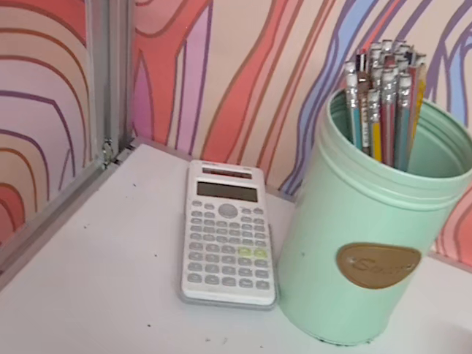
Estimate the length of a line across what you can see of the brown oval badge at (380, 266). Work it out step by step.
Physical span ≈ 5.3 cm
Edge pixels: (337, 263), (414, 269)
Apparent span = √((414 - 337)² + (269 - 263)²) = 77 px
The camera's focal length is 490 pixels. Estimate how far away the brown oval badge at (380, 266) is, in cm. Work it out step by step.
Depth = focal length · physical span / apparent span = 490 · 5.3 / 77 = 33.7 cm
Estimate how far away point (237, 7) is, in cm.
45.2
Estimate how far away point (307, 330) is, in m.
0.391
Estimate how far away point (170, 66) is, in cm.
50.3
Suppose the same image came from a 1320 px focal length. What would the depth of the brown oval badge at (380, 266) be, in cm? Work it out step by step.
Depth = focal length · physical span / apparent span = 1320 · 5.3 / 77 = 90.9 cm
